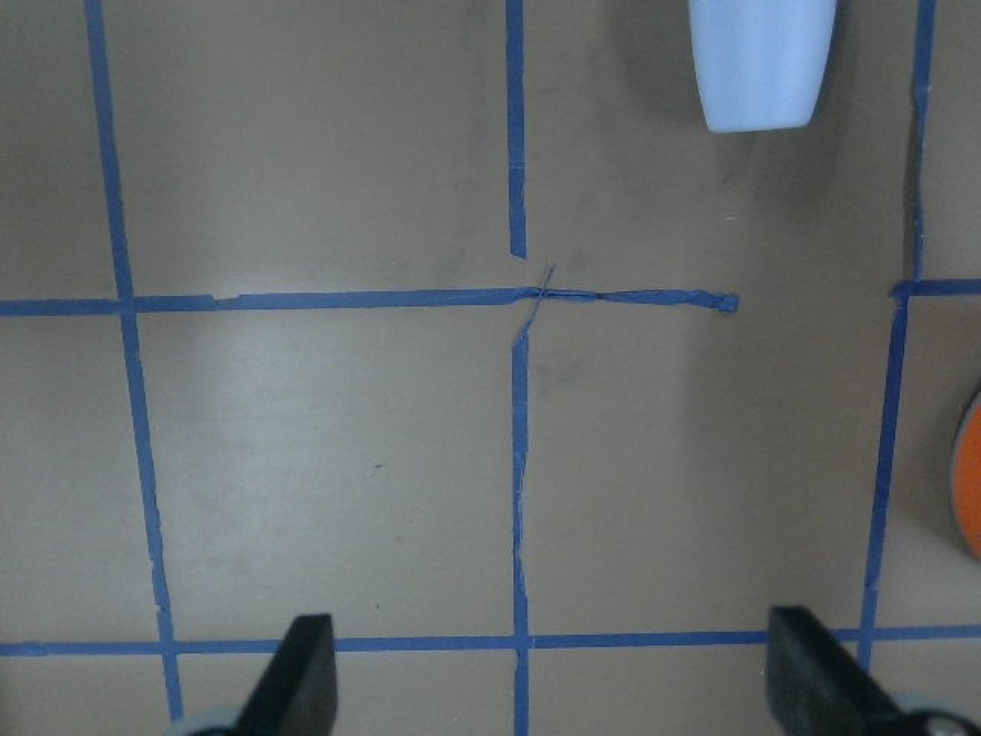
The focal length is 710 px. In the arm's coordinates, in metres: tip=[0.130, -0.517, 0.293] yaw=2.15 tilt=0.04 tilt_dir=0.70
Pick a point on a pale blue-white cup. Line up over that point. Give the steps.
Pale blue-white cup: at (761, 49)
Where the gripper would land: (514, 395)
Offset right in the picture ≈ 0.125 m
Offset up in the picture ≈ 0.186 m
Picture right, in the arm's axes = (cos(yaw), sin(yaw)) = (cos(2.15), sin(2.15)) = (-0.547, 0.837)
Picture up, in the arm's axes = (-sin(yaw), cos(yaw)) = (-0.837, -0.547)
Move = offset right × picture right + offset up × picture up = 0.125 × (-0.547, 0.837) + 0.186 × (-0.837, -0.547) = (-0.224, 0.003) m
New position = tip + move = (0.130, -0.517) + (-0.224, 0.003) = (-0.094, -0.514) m
Length of the move = √((-0.224)² + 0.003²) = 0.224 m
Lined up before the move (within 0.02 m)? 0.224 ≥ 0.02, so no
